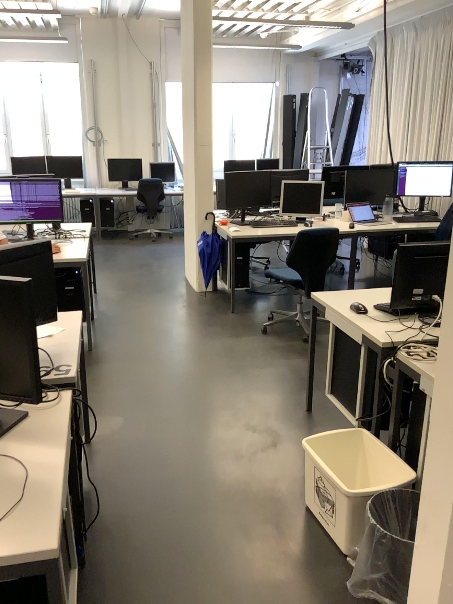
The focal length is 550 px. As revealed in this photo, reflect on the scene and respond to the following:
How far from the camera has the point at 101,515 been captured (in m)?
2.34

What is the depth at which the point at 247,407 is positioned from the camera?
331 centimetres

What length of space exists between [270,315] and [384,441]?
221 centimetres

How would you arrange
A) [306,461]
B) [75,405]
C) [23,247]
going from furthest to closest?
1. [306,461]
2. [23,247]
3. [75,405]

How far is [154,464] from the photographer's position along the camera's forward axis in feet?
8.89

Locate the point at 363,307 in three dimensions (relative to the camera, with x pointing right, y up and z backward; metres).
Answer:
(0.71, -0.03, -2.85)

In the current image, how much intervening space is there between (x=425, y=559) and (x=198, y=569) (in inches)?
35.0

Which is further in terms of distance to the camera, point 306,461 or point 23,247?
point 306,461

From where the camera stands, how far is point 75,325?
8.06ft

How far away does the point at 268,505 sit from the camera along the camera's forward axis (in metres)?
2.43

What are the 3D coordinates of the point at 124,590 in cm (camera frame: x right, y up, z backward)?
(-37, -103, -198)

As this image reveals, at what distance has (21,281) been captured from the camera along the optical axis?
145 cm

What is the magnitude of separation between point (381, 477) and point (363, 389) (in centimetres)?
55

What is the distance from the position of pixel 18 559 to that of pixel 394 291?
206 centimetres

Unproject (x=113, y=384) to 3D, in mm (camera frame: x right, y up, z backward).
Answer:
(-732, -537, -3563)

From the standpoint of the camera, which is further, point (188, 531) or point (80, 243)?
point (80, 243)

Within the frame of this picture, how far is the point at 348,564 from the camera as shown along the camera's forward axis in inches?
82.6

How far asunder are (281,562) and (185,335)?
8.28 ft

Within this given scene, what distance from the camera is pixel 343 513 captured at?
2126mm

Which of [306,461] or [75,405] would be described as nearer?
[75,405]

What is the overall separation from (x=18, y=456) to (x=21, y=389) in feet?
0.60

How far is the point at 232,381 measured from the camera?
144 inches

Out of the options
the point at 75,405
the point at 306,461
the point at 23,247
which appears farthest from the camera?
the point at 306,461
